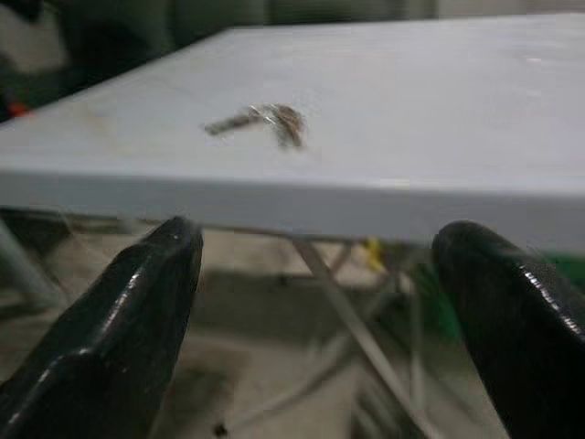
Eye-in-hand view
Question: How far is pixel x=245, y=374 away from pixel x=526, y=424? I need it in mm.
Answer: 921 millimetres

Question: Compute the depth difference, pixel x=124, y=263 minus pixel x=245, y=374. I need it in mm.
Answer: -835 millimetres

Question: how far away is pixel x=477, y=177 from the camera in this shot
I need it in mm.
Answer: 220 millimetres

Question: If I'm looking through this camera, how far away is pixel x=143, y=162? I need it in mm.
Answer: 281 millimetres

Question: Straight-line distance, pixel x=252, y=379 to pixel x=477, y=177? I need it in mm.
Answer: 817 millimetres

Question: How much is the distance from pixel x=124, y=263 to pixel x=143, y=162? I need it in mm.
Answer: 232 millimetres

